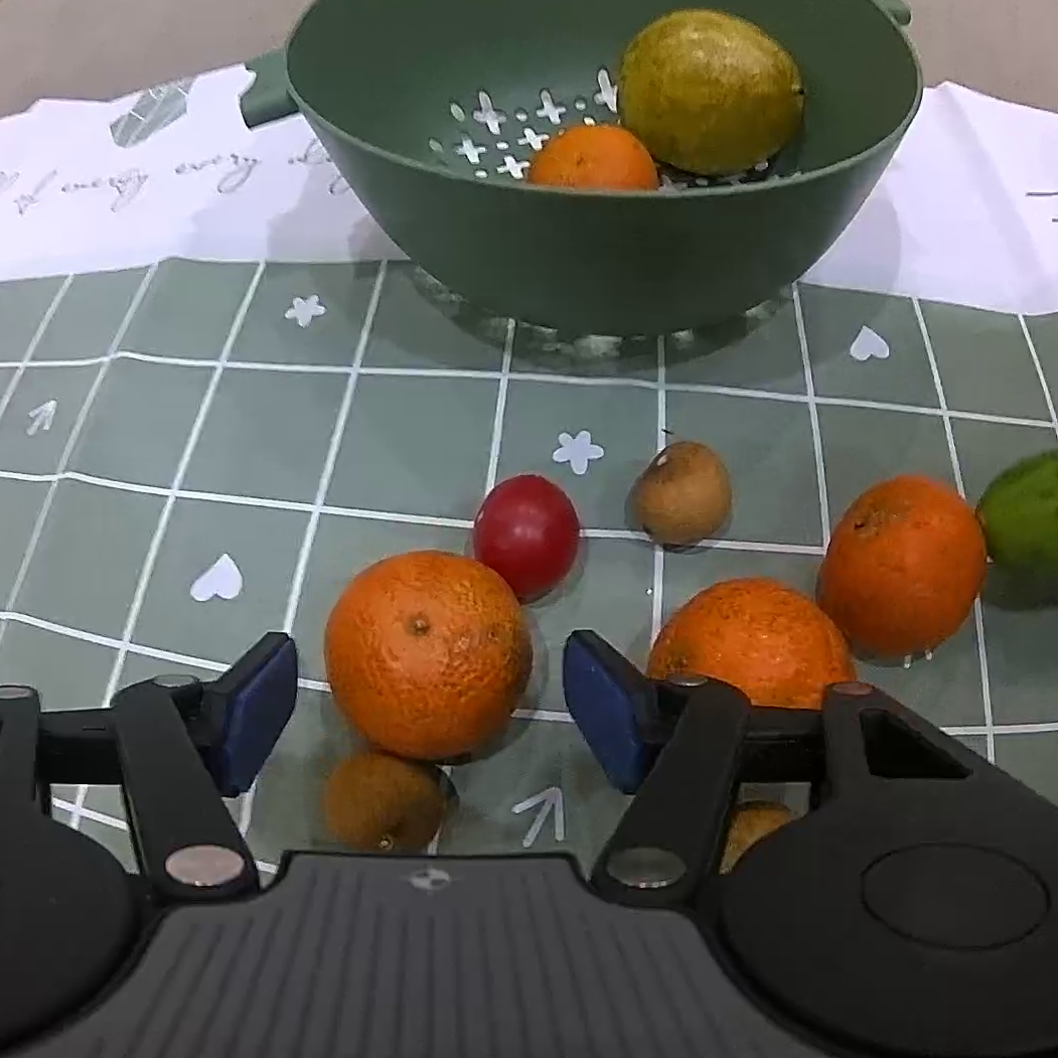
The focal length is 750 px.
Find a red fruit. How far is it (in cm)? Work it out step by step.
Position in the image: (526, 525)
Edges: (487, 495), (568, 569)
Size in pixels = √((568 - 487)² + (569 - 495)²) = 110 px
True size ≈ 2.7 cm
Distance from the camera = focal length × true size / size in pixels = 750 × 2.7 / 110 = 18.4 cm
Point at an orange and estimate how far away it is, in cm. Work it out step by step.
Position in the image: (426, 639)
Edges: (427, 551), (427, 759)
Size in pixels = 759 - 551 = 208 px
True size ≈ 4.5 cm
Distance from the camera = focal length × true size / size in pixels = 750 × 4.5 / 208 = 16.2 cm
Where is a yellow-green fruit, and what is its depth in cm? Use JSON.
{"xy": [712, 94], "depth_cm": 21.3}
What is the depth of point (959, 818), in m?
0.06
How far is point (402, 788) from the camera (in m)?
0.15
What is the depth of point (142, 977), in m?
0.04
